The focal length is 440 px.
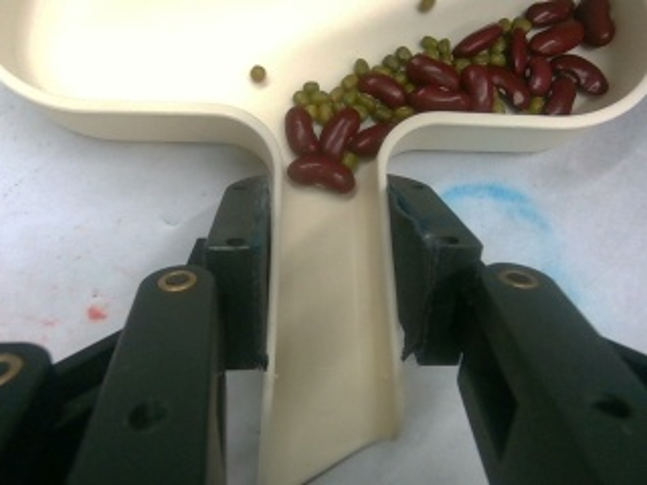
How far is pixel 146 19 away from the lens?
0.119 m

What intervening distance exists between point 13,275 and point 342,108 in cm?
9.1

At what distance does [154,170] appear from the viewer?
115 mm

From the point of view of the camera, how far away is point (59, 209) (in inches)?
4.31

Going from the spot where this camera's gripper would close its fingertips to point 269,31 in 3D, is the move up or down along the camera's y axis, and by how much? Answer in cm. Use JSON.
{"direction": "up", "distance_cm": 5.5}

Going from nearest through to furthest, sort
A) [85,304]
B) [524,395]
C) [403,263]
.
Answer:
[524,395] → [403,263] → [85,304]

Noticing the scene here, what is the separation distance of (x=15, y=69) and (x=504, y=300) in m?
0.119

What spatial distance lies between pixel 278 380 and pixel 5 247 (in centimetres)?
7.7

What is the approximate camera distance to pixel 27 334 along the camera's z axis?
0.329 feet

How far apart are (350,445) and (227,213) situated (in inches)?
2.10

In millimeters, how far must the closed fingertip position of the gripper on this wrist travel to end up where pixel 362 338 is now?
30

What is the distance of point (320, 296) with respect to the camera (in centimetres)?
9.8

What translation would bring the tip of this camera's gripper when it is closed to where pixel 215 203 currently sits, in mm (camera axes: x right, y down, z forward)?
(-28, -6, 6)

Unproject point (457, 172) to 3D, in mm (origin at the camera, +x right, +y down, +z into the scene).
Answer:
(37, -19, 123)

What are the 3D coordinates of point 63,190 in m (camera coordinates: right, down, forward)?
(-0.068, -0.013, 0.111)

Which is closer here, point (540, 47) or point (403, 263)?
point (403, 263)

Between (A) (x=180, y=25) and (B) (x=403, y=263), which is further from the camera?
(A) (x=180, y=25)

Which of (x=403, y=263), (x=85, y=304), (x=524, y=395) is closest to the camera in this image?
(x=524, y=395)

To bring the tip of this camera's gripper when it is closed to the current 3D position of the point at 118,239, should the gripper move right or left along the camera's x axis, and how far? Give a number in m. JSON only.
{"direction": "left", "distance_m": 0.051}

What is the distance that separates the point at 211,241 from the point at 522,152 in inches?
3.72

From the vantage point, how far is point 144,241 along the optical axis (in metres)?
0.109

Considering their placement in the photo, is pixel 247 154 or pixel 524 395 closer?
pixel 524 395

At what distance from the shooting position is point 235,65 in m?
0.118

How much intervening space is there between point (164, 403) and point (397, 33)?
4.58 inches

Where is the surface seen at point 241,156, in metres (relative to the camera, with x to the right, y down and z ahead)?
(-0.021, -0.022, 0.110)

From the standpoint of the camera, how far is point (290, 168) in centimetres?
10.4

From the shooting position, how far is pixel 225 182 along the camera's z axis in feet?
0.378
